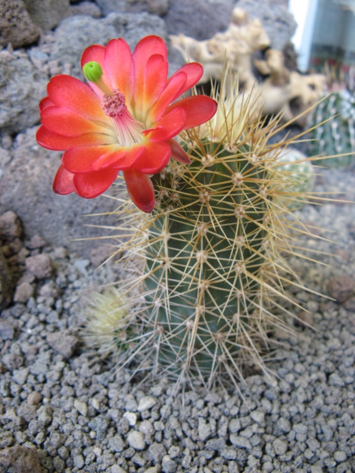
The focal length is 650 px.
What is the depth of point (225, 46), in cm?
43.7
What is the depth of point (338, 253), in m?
0.361
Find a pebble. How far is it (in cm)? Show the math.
Location: (63, 343)
Edge pixels: (47, 335), (75, 349)
Size in pixels = √((75 − 47)² + (349 − 335)²) = 31 px
Physical size ≈ 1.3 cm
Distance from the camera = focal length × physical size ÷ size in pixels = 650 × 1.3 ÷ 31 = 27.3 cm
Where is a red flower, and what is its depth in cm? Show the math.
Location: (119, 118)
Edge pixels: (54, 179), (195, 63)
Size in pixels = √((195 − 54)² + (179 − 63)²) = 183 px
Physical size ≈ 5.9 cm
Distance from the camera = focal length × physical size ÷ size in pixels = 650 × 5.9 ÷ 183 = 21.0 cm
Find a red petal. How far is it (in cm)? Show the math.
Location: (69, 141)
Edge pixels: (35, 138), (113, 141)
Size in pixels = √((113 − 35)² + (141 − 138)²) = 78 px
Physical size ≈ 2.5 cm
Distance from the camera = focal length × physical size ÷ size in pixels = 650 × 2.5 ÷ 78 = 20.8 cm
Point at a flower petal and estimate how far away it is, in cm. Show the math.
Location: (142, 61)
Edge pixels: (138, 118), (152, 35)
Size in pixels = √((152 − 138)² + (118 − 35)²) = 84 px
Physical size ≈ 2.8 cm
Distance from the camera = focal length × physical size ÷ size in pixels = 650 × 2.8 ÷ 84 = 21.7 cm
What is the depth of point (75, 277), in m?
0.327
